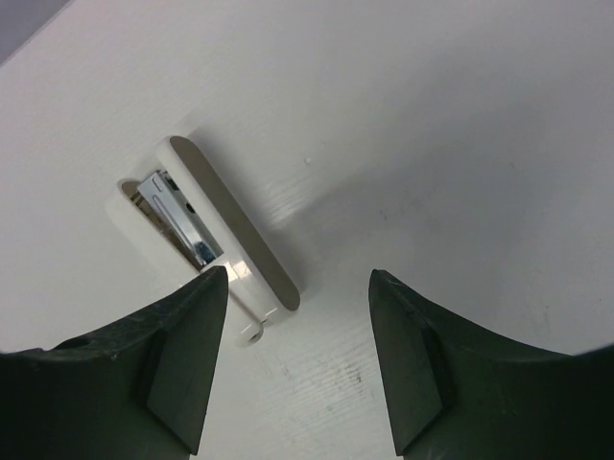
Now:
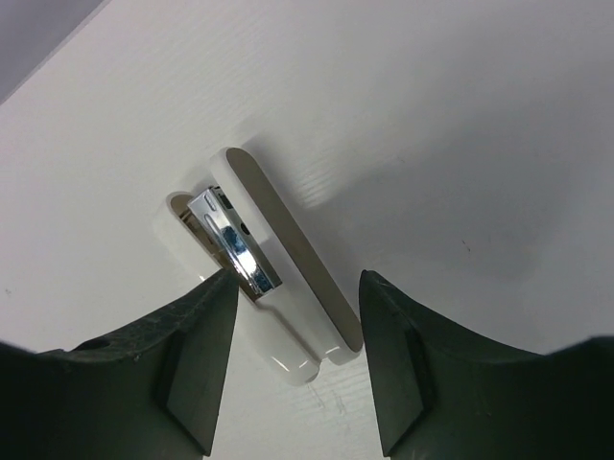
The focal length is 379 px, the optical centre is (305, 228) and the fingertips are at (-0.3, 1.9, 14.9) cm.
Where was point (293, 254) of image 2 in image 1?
[233, 228]
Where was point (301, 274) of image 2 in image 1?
[241, 245]
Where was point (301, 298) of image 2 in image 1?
[241, 266]
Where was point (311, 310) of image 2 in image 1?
[250, 276]
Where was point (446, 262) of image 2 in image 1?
[368, 230]
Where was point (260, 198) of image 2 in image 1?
[203, 180]
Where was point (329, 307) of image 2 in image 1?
[266, 272]
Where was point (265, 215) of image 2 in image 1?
[207, 194]
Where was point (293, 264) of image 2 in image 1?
[233, 236]
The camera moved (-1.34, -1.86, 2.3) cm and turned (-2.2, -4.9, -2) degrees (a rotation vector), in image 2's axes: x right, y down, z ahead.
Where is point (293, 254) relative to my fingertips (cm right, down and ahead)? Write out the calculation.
In image 1: (233, 228)
Lens distortion: small
Without the rotation = (233, 228) rotated by (2.2, 4.9, 2) degrees = (266, 212)
Shift in y = 212 - 254 = -42 px
Pixels from centre = 212 - 228 = -16 px
Depth = (focal length × move down - pixels from centre × move ahead) / shift = (379 × (-1.86) - (-16) × 2.3) / (-42) = (-704.94 - (-36.8)) / (-42) = -668.14 / (-42) = 15.9 cm
Right of the camera = (x - centre x) × depth / focal length = (293 - 305) × 15.9 / 379 = -0.5 cm
Down from the camera = (y - centre y) × depth / focal length = (254 - 228) × 15.9 / 379 = 1.1 cm
From the fingertips = (right, down, depth) - fingertips = (-0.5, 1.1, 15.9) - (-0.3, 1.9, 14.9) = (-0.2, -0.8, 1.0) cm
Between the fingers? maybe
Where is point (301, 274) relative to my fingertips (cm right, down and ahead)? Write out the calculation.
In image 1: (241, 245)
Lens distortion: small
Without the rotation = (241, 245) rotated by (2.2, 4.9, 2) degrees = (274, 229)
Shift in y = 229 - 274 = -45 px
Pixels from centre = 229 - 228 = 1 px
Depth = (focal length × move down - pixels from centre × move ahead) / shift = (379 × (-1.86) - 1 × 2.3) / (-45) = (-704.94 - 2.3) / (-45) = -707.24 / (-45) = 15.7 cm
Right of the camera = (x - centre x) × depth / focal length = (301 - 305) × 15.7 / 379 = -0.2 cm
Down from the camera = (y - centre y) × depth / focal length = (274 - 228) × 15.7 / 379 = 1.9 cm
From the fingertips = (right, down, depth) - fingertips = (-0.2, 1.9, 15.7) - (-0.3, 1.9, 14.9) = (0.1, 0.0, 0.8) cm
Between the fingers? yes
